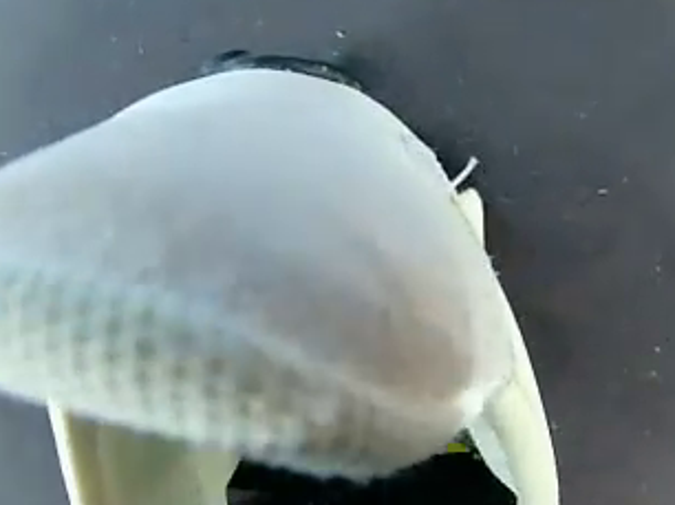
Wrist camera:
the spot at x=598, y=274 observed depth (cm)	13.4
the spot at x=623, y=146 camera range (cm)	12.9
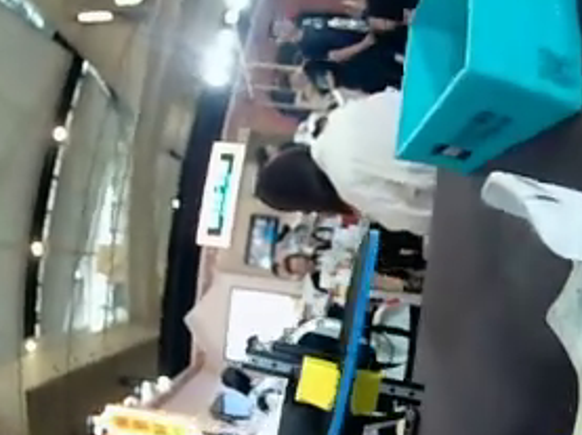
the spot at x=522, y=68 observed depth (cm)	39.7
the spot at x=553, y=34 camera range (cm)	40.3
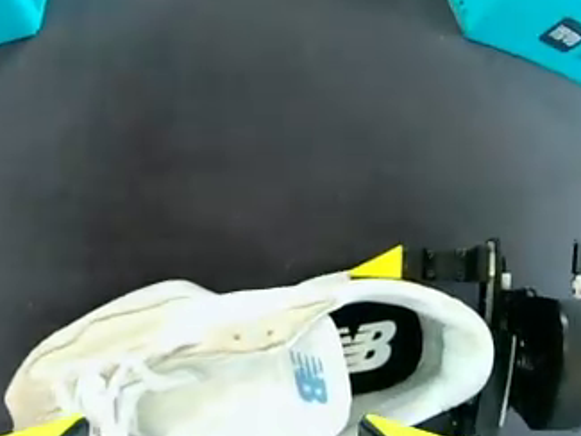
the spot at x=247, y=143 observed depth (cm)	27.3
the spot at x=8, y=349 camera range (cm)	21.3
